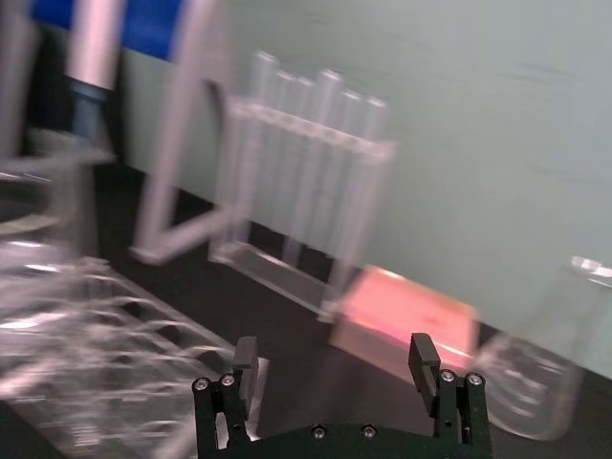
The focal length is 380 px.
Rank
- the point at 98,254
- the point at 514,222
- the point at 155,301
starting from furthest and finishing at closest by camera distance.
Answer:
the point at 514,222 > the point at 98,254 > the point at 155,301

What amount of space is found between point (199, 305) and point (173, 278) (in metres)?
0.053

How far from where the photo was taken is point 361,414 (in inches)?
12.30

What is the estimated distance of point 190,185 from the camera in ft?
3.322

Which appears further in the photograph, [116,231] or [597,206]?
[597,206]

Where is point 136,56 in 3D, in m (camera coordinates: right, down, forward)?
(-0.411, -0.421, 0.908)

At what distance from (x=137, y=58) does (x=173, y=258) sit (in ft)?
2.291

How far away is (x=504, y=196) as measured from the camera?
64.7 cm

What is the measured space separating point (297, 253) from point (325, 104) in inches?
8.48

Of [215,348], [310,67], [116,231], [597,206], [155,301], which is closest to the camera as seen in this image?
[215,348]

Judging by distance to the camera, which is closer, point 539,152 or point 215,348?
point 215,348

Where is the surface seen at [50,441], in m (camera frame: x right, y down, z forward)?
(-0.173, 0.143, 0.253)

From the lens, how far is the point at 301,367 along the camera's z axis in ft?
1.116

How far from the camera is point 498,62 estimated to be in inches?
22.87

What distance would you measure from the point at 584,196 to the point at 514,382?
42.6cm

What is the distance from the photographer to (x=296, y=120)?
0.366m

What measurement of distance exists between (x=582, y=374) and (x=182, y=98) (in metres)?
0.508

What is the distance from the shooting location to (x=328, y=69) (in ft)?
2.386

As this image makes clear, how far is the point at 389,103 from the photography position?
2.279 ft

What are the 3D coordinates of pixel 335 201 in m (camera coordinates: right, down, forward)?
(0.063, -0.061, 0.801)

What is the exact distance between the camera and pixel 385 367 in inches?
14.00

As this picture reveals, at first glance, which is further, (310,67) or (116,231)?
(310,67)

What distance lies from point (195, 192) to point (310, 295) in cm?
68.5
